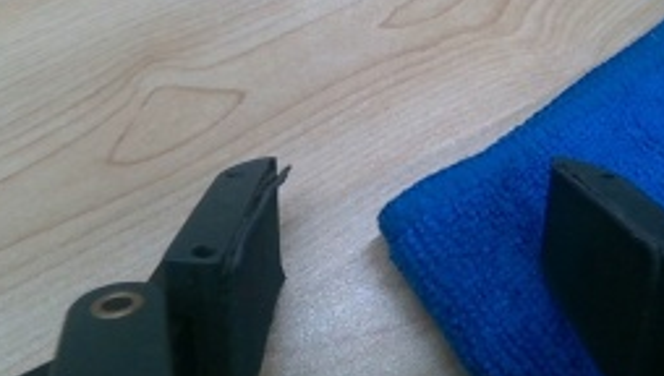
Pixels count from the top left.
i need the depth for the spot at (171, 304)
In cm, please. Number only.
Answer:
7
Is the spot at (518, 27) more remote from the camera than the spot at (53, 233)? (yes/no)
Answer:
yes
Depth estimate for the spot at (547, 254), please. In cm, please. Number only.
Answer:
9
Checking: how far is the spot at (487, 244) from my camera right now? In cm, please. Number only.
Answer:
9
From where this photo was taken, how far away is the spot at (477, 110)? In cm, please. Number only.
Answer:
13
Can you estimate how far the spot at (518, 27) is from the spot at (53, 233)? In cm, please. Number only.
Answer:
11
